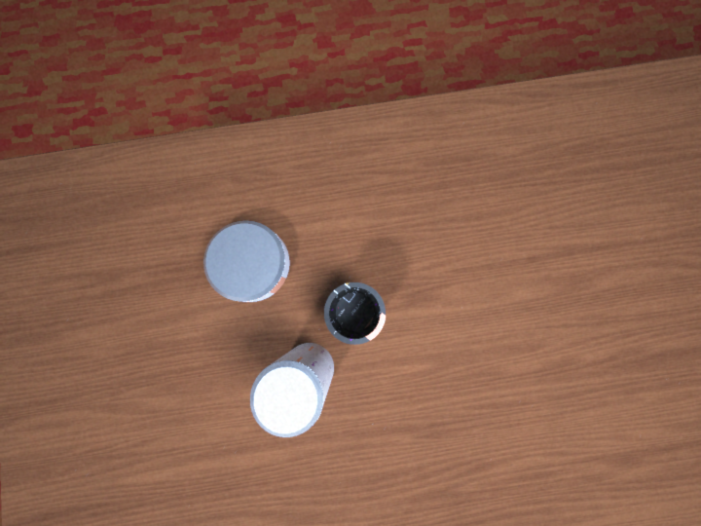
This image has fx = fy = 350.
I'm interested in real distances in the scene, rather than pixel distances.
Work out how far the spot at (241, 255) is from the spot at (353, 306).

13.0 centimetres

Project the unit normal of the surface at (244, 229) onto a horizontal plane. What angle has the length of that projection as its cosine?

90 deg

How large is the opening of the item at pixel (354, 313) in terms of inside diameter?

4.5 centimetres

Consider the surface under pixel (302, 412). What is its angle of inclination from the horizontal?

0 deg

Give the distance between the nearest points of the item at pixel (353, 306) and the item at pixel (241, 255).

5.8 centimetres

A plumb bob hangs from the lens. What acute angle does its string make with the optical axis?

7 deg

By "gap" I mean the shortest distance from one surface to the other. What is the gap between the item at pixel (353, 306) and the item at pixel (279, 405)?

2.4 centimetres

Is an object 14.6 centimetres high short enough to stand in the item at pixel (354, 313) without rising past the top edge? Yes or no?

no

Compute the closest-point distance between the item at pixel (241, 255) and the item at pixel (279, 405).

6.2 centimetres

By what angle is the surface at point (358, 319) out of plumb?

90 deg

